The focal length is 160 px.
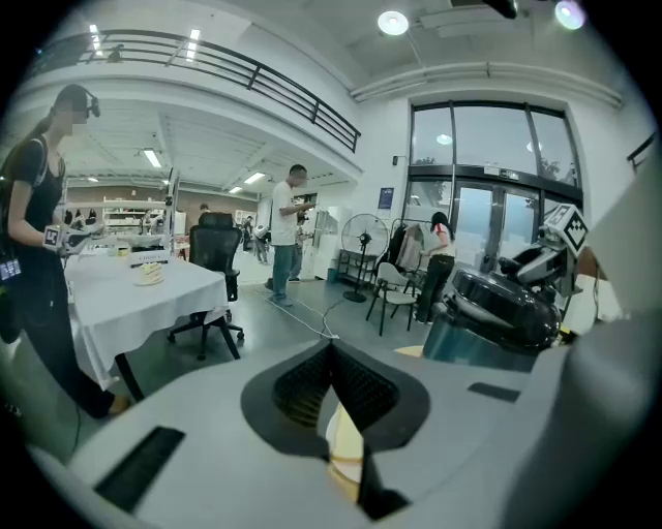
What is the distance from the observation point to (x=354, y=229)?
2.736 meters

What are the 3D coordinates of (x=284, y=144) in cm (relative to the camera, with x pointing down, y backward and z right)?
(-187.8, -202.8, -69.2)

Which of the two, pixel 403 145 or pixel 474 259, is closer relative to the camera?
pixel 474 259

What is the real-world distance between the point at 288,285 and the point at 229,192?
4.900 m

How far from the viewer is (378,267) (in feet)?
9.621

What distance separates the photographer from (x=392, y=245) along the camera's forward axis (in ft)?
8.443

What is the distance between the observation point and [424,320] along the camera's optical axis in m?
1.975

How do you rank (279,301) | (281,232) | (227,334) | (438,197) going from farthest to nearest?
(438,197) > (279,301) > (281,232) > (227,334)

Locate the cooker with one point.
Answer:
(497, 310)

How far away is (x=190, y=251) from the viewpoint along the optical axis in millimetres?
1175

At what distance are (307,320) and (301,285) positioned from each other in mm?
1212

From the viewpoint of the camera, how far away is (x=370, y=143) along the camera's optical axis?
2.987 metres

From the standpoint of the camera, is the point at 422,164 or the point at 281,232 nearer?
the point at 281,232

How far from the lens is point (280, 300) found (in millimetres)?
2023

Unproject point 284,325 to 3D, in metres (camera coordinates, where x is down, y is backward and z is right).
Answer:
(0.651, -1.554, -0.470)

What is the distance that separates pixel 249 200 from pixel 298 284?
454.2 cm

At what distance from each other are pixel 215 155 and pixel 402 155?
408.1cm

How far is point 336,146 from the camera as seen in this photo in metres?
2.511
